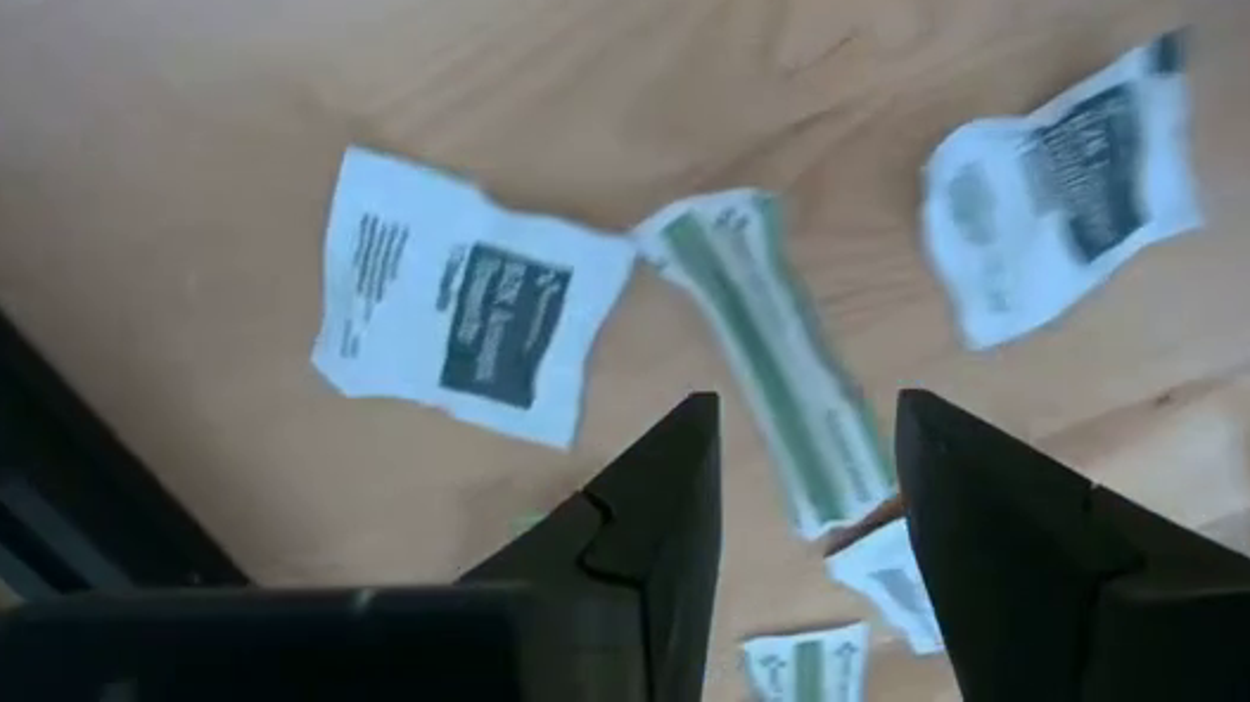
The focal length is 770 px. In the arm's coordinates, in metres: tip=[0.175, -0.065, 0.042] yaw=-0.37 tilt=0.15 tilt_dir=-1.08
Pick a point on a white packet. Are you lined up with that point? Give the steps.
White packet: at (463, 300)
Going straight down, the gripper lands at: (754, 271)
Offset right in the picture: about -0.057 m
Offset up in the picture: about -0.003 m
Picture right, in the arm's axes = (cos(yaw), sin(yaw)) = (cos(-0.37), sin(-0.37)) = (0.932, -0.362)
Picture up, in the arm's axes = (-sin(yaw), cos(yaw)) = (0.362, 0.932)
Move = offset right * picture right + offset up * picture up = -0.057 * (0.932, -0.362) + (-0.003) * (0.362, 0.932) = (-0.054, 0.018) m
Goal = tip + move = (0.175, -0.065) + (-0.054, 0.018) = (0.121, -0.047) m
Distance to move = sqrt((-0.054)^2 + 0.018^2) = 0.057 m
Lined up (within 0.02 m)? 0.057 >= 0.02, so no
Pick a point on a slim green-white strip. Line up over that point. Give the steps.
Slim green-white strip: at (762, 333)
Going straight down, the gripper lands at: (754, 271)
Offset right in the picture: about 0.001 m
Offset up in the picture: about -0.014 m
Picture right, in the arm's axes = (cos(yaw), sin(yaw)) = (cos(-0.37), sin(-0.37)) = (0.932, -0.362)
Picture up, in the arm's axes = (-sin(yaw), cos(yaw)) = (0.362, 0.932)
Move = offset right * picture right + offset up * picture up = 0.001 * (0.932, -0.362) + (-0.014) * (0.362, 0.932) = (-0.004, -0.013) m
Goal = tip + move = (0.175, -0.065) + (-0.004, -0.013) = (0.171, -0.078) m
Distance to move = sqrt((-0.004)^2 + (-0.013)^2) = 0.014 m
Lined up to begin with (within 0.02 m)? 0.014 < 0.02, so yes
